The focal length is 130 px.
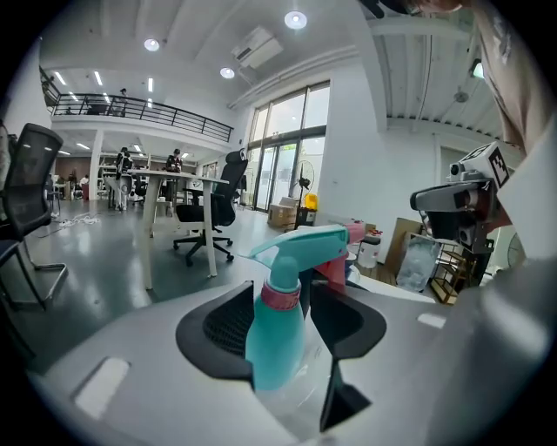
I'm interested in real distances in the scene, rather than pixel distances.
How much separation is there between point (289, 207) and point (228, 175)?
1.829 m

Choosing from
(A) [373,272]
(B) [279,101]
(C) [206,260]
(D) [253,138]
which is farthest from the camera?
(D) [253,138]

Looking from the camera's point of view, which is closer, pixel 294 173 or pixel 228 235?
pixel 228 235

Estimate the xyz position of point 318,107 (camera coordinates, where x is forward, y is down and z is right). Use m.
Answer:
(2.932, -3.151, 1.055)

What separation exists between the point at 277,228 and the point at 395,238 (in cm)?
232.6

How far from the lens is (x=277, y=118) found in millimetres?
3909

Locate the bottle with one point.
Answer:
(277, 335)

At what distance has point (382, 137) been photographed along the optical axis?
188.8cm

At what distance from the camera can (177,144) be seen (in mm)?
3907

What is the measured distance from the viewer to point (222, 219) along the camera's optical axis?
1.200 m

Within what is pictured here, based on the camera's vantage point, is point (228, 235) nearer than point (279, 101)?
Yes

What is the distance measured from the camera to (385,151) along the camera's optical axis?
6.227 feet

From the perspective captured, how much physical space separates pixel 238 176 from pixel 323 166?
7.203ft

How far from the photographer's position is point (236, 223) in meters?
2.697

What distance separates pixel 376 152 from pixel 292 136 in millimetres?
2344

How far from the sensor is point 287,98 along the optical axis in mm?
3566

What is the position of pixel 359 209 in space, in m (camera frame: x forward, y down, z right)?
(2.334, -0.213, 1.530)

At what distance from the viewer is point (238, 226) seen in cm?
247.8
